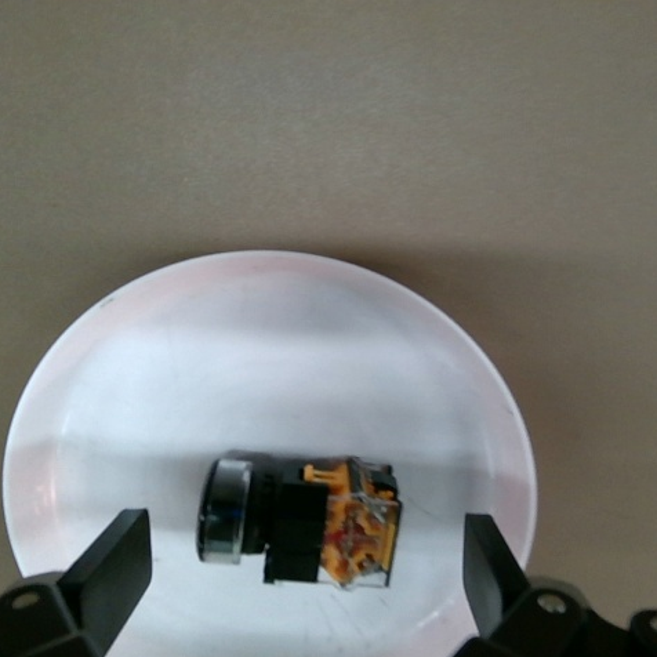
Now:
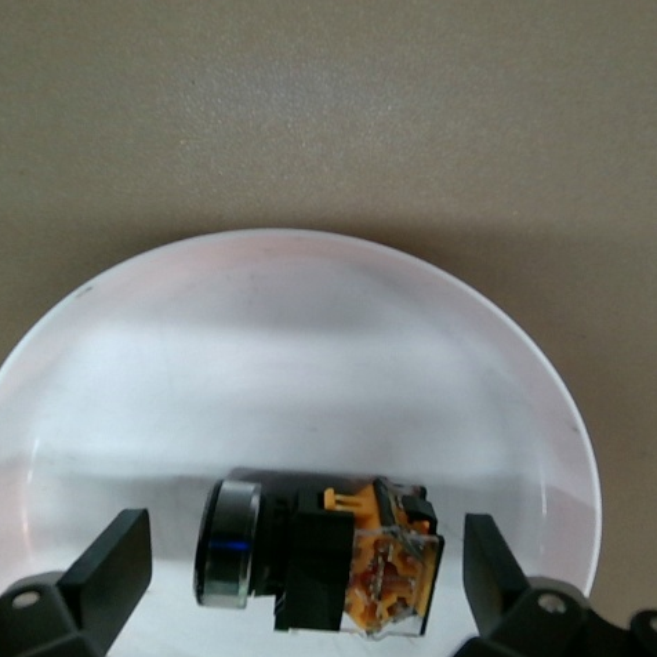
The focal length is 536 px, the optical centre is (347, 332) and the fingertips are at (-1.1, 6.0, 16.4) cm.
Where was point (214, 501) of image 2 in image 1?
[212, 476]
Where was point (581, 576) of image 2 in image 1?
[521, 542]
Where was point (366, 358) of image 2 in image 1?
[340, 356]
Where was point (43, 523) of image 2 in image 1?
[68, 499]
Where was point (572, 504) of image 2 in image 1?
[513, 479]
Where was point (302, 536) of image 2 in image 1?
[285, 503]
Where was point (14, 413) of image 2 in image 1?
[45, 405]
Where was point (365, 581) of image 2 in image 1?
[337, 540]
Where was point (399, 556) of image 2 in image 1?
[366, 519]
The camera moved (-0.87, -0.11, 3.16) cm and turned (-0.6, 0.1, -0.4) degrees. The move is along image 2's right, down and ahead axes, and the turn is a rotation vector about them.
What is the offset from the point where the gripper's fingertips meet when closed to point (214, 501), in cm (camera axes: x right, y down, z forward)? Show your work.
Match in image 1: (212, 476)
Lens distortion: small
Without the rotation = (212, 476) rotated by (0.6, -0.1, 0.4) degrees = (210, 469)
Parallax in y = 469 - 501 = -32 px
Pixels from centre = 469 - 332 = 137 px
Depth = (focal length * move down - pixels from centre * move ahead) / parallax = (536 * (-0.11) - 137 * 3.16) / (-32) = (-58.96 - 432.92) / (-32) = -491.88 / (-32) = 15.4 cm
Right of the camera = (x - centre x) * depth / focal length = (214 - 347) * 15.4 / 536 = -3.8 cm
Down from the camera = (y - centre y) * depth / focal length = (501 - 332) * 15.4 / 536 = 4.9 cm
Offset = (right, down, depth) - fingertips = (-3.8, 4.9, 15.4) - (-1.1, 6.0, 16.4) = (-2.7, -1.1, -1.0) cm
If I closed now, would that point be between the fingertips? maybe
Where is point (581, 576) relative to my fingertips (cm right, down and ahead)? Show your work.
Match in image 1: (521, 542)
Lens distortion: small
Without the rotation = (521, 542) rotated by (0.6, -0.1, 0.4) degrees = (518, 537)
Parallax in x = 518 - 581 = -63 px
Pixels from centre = 518 - 347 = 171 px
Depth = (focal length * move right - pixels from centre * move ahead) / parallax = (536 * (-0.87) - 171 * 3.16) / (-63) = (-466.32 - 540.36) / (-63) = -1006.68 / (-63) = 16.0 cm
Right of the camera ≈ 7.1 cm
Down from the camera ≈ 7.4 cm
Offset = (right, down, depth) - fingertips = (7.1, 7.4, 16.0) - (-1.1, 6.0, 16.4) = (8.2, 1.4, -0.4) cm
If I closed now, would that point be between the fingertips? no
